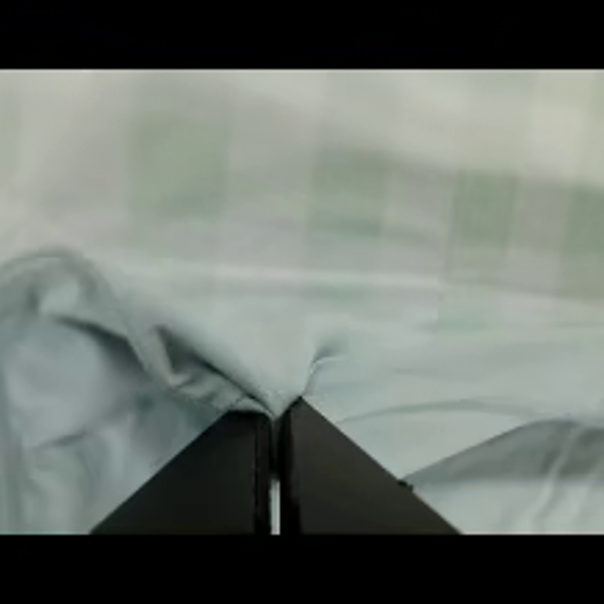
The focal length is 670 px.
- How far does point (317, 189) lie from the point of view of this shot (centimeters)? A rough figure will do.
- 29 cm
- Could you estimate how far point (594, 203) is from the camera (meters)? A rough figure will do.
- 0.36 m
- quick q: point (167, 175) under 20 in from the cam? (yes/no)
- Yes
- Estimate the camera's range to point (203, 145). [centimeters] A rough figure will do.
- 27 cm
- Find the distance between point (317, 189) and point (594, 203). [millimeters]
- 168 mm
